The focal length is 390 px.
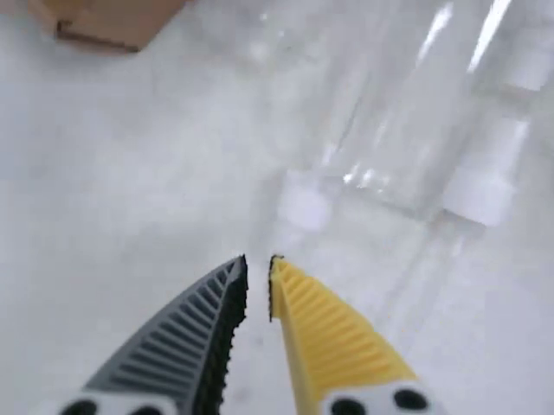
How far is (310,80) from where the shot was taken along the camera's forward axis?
0.189 metres

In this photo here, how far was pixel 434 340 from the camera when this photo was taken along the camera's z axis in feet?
0.638

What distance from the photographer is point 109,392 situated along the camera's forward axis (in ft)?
0.255

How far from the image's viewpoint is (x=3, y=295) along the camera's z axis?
0.821 feet

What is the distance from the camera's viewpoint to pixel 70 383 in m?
0.257

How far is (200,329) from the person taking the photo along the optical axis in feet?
0.313

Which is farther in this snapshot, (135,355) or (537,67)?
(537,67)

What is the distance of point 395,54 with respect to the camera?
0.579 ft

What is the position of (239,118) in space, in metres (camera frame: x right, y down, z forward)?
(-0.020, -0.046, 0.199)

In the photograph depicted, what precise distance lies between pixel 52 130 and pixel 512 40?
0.762 ft

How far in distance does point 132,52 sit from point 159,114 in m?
0.032

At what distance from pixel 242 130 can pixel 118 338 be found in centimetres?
15.2

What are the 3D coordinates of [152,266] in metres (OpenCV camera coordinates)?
(-0.072, 0.033, 0.225)

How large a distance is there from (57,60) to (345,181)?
170 mm

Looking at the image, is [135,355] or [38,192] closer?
[135,355]

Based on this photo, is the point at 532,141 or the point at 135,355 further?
the point at 532,141

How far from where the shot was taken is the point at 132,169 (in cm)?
21.4

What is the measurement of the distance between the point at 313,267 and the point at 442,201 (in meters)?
0.071

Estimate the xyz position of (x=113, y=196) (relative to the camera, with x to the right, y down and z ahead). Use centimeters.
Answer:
(-9.2, -0.7, 21.9)

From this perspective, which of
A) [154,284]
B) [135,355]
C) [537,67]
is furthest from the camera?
[154,284]

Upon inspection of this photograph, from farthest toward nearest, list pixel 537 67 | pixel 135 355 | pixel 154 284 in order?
pixel 154 284 > pixel 537 67 > pixel 135 355

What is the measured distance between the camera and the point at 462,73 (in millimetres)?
174

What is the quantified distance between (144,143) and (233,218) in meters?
0.062
